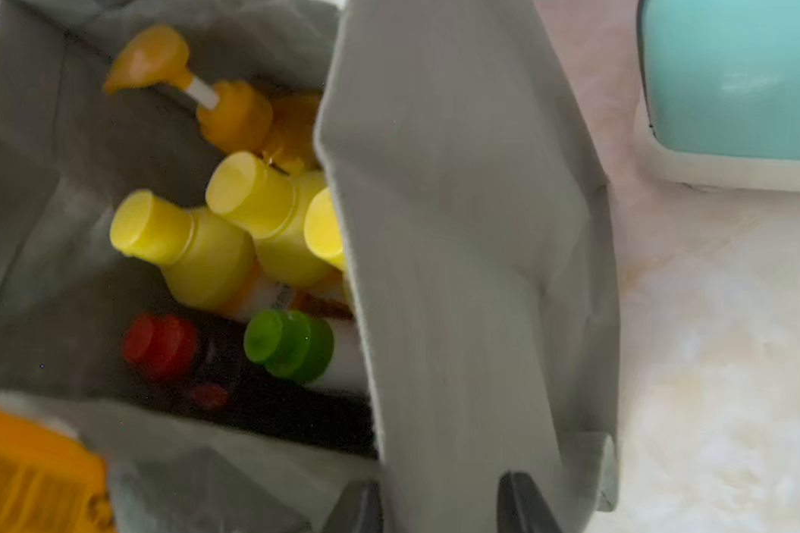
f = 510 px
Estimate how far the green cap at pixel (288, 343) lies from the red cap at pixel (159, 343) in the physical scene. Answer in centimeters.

Around 8 cm

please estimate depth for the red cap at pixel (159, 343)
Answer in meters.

Around 0.26 m

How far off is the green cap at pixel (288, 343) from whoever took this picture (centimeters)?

Around 24 cm

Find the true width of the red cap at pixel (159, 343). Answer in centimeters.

Around 4 cm

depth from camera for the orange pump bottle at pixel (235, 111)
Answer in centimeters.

Around 26 cm

